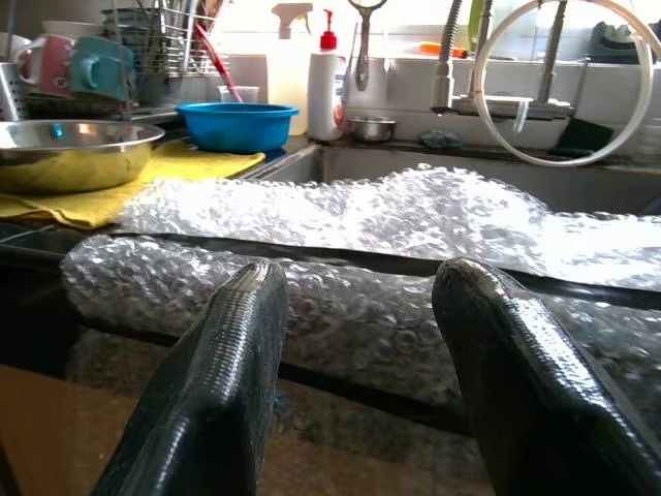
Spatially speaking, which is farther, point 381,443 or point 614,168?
point 614,168

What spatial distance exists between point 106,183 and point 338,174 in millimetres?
396

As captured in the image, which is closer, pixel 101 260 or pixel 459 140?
pixel 101 260

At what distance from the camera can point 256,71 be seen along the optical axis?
2.340ft

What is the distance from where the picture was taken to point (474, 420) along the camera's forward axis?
82mm

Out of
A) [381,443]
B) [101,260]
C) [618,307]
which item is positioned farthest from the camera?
[101,260]

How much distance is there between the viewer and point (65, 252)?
0.248 meters

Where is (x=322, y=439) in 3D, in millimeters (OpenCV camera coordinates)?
(-6, 97, 207)

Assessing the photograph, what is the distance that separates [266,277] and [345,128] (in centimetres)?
63.7

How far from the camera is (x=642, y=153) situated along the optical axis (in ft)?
1.972

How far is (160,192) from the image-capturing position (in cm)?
27.7

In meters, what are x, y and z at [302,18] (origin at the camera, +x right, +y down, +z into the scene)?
(-0.050, -0.358, 0.658)

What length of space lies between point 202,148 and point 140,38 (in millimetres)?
202

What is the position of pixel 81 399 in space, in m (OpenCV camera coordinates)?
(-0.157, 0.096, 0.258)

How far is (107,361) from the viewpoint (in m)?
0.245

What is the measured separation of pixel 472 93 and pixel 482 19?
0.100 metres

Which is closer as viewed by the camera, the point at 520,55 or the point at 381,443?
the point at 381,443

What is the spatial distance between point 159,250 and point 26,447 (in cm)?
31.8

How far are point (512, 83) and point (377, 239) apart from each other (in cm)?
53.7

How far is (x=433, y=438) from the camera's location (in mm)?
188

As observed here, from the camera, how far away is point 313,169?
25.45 inches

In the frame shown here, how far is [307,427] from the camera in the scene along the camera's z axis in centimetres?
20.8

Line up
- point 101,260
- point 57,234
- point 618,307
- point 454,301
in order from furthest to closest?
point 57,234
point 101,260
point 618,307
point 454,301
